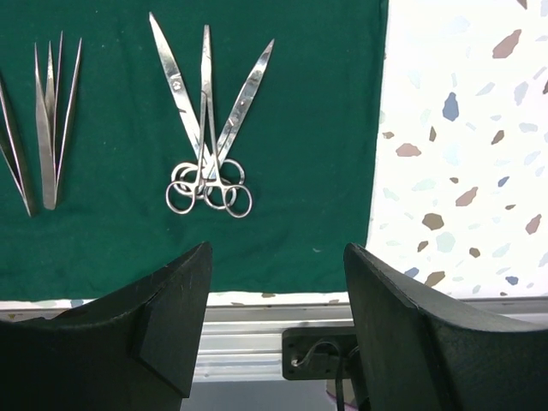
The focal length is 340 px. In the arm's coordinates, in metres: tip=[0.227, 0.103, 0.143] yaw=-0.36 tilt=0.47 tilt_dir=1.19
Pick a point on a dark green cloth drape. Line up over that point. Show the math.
Dark green cloth drape: pixel (303, 147)
Going straight down, the gripper lands at: (277, 167)
Error right in the image ≈ 0.020 m
Error up in the image ≈ 0.016 m
Image right, in the arm's axes = (cos(yaw), sin(yaw)) = (cos(-0.36), sin(-0.36)) = (0.936, -0.352)
Image up, in the arm's axes = (-sin(yaw), cos(yaw)) = (0.352, 0.936)
Move = error right × image right + error up × image up = 0.020 × (0.936, -0.352) + 0.016 × (0.352, 0.936) = (0.024, 0.008) m
Goal = tip + move = (0.227, 0.103) + (0.024, 0.008) = (0.251, 0.111) m
Length of the move = √(0.024² + 0.008²) = 0.025 m
Lined up already (within 0.02 m)? 0.025 ≥ 0.02, so no
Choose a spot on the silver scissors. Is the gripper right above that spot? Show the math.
Silver scissors: pixel (210, 164)
Going straight down, the gripper lands at: (277, 167)
Error right in the image ≈ -0.055 m
Error up in the image ≈ 0.003 m
Image right, in the arm's axes = (cos(yaw), sin(yaw)) = (cos(-0.36), sin(-0.36)) = (0.936, -0.352)
Image up, in the arm's axes = (-sin(yaw), cos(yaw)) = (0.352, 0.936)
Move = error right × image right + error up × image up = -0.055 × (0.936, -0.352) + 0.003 × (0.352, 0.936) = (-0.050, 0.022) m
Goal = tip + move = (0.227, 0.103) + (-0.050, 0.022) = (0.177, 0.125) m
Length of the move = √((-0.050)² + 0.022²) = 0.055 m
Lined up (within 0.02 m)? 0.055 ≥ 0.02, so no
